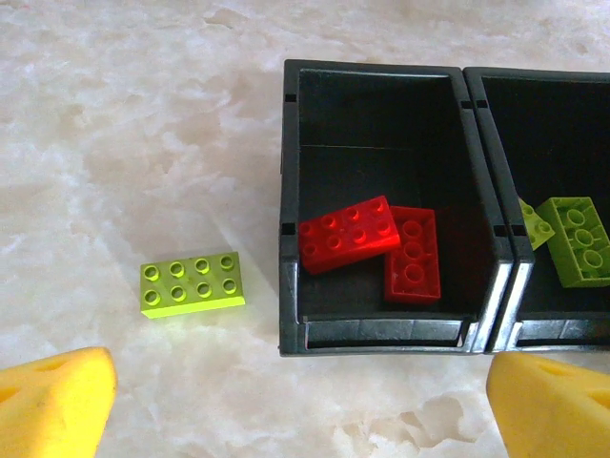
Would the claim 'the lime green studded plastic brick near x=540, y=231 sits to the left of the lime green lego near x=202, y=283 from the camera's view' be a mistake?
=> yes
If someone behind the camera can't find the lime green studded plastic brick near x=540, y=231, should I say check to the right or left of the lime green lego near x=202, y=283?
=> right
